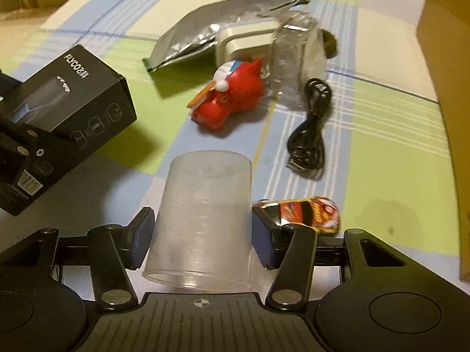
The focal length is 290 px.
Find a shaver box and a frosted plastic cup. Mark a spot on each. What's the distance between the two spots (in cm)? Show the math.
Shaver box: pixel (77, 99), depth ≈ 18.2 cm
Frosted plastic cup: pixel (200, 245), depth ≈ 11.4 cm
Gap in the image plane ≈ 10.9 cm
Depth gap = 18.2 - 11.4 = 6.8 cm
Total distance = √(gap in the image plane² + depth gap²) = √(10.9² + 6.8²) = 12.8 cm
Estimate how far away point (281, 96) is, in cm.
25.7
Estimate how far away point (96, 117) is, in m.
0.19
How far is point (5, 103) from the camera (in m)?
0.20
